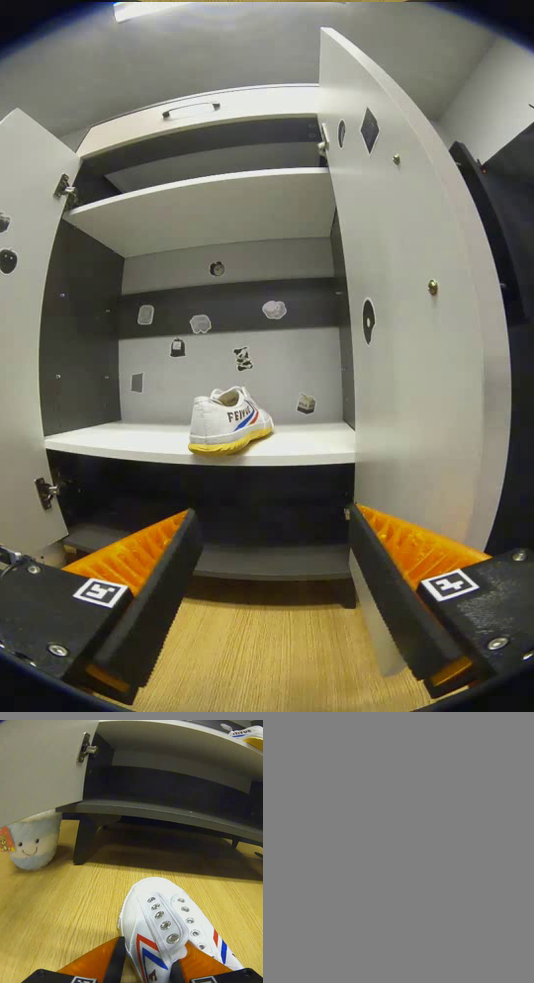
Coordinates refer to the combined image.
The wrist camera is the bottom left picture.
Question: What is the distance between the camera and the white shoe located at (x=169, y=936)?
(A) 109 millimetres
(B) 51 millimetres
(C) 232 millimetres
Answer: (A)

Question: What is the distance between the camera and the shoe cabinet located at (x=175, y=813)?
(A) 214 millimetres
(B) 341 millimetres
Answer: (A)

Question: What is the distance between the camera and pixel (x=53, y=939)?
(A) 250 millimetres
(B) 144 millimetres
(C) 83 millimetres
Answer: (B)

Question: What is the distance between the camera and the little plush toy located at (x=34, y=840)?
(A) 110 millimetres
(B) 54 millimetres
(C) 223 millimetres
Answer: (C)

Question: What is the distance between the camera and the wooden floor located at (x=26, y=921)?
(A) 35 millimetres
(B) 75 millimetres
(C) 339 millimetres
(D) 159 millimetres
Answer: (D)

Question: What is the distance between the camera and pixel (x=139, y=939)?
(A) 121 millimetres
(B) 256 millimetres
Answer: (A)

